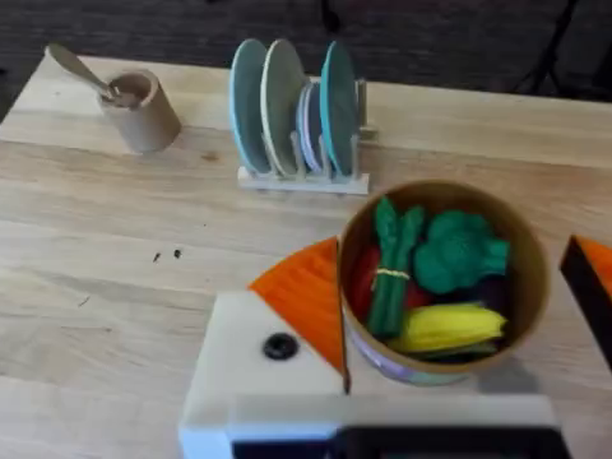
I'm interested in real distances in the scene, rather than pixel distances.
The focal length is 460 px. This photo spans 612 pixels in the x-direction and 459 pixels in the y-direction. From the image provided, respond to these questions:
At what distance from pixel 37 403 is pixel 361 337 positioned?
0.280 m

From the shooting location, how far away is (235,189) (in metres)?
0.472

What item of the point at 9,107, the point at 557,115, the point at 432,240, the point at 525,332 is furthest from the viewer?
the point at 9,107

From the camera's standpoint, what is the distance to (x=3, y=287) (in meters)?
0.449

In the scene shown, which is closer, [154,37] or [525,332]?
[525,332]

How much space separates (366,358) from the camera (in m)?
0.375

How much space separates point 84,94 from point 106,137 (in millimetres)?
76

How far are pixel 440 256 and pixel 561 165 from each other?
0.742 ft

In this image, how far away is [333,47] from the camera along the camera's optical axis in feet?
1.241

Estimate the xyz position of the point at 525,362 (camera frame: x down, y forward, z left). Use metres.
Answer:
(0.107, 0.358, -0.176)

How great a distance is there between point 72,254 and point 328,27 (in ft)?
5.557

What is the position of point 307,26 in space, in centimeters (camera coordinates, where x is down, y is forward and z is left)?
(-84.2, 193.8, -1.1)

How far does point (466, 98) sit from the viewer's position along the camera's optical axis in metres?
0.495

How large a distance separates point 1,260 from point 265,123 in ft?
0.961

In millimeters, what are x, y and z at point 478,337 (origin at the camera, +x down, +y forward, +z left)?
(69, 289, -111)

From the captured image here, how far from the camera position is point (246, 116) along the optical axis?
38.7cm

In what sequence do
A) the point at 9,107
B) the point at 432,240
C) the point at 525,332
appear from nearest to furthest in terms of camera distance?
the point at 525,332, the point at 432,240, the point at 9,107

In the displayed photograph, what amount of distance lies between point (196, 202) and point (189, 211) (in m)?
0.012

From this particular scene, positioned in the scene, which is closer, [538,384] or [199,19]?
[538,384]

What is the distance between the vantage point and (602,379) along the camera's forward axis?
344mm

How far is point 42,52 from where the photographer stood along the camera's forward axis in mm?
2074

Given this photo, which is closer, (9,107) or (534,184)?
(534,184)

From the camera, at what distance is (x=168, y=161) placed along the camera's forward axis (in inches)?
19.65
